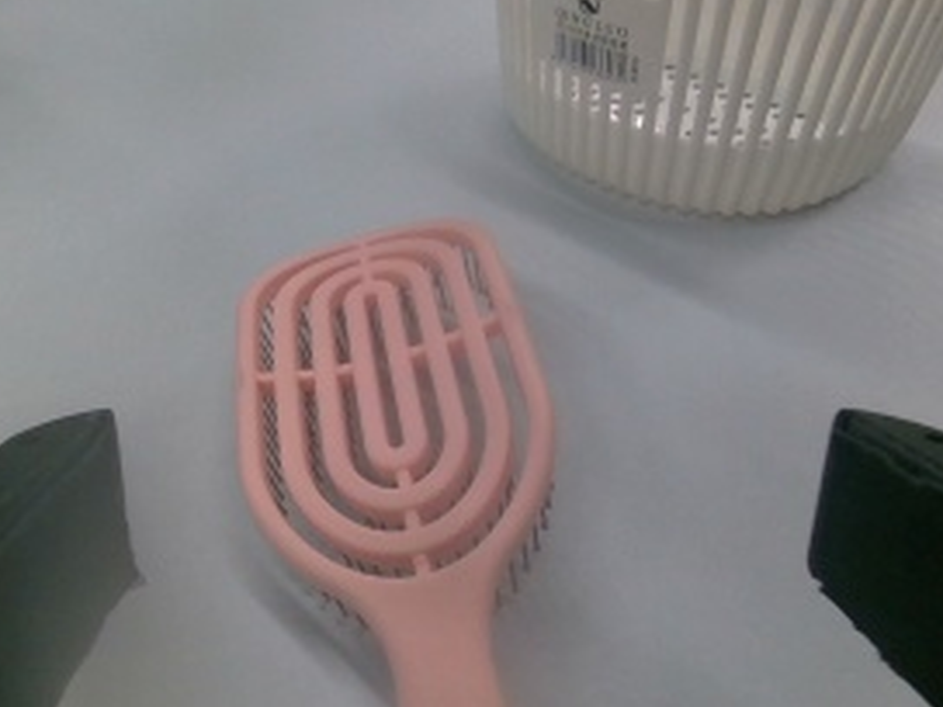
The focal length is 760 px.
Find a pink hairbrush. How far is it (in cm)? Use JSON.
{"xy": [393, 396], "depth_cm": 18.5}
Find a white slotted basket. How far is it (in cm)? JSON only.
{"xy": [715, 91], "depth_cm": 22.0}
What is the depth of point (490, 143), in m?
0.300
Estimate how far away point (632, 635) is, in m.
0.171
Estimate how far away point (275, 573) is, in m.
0.191
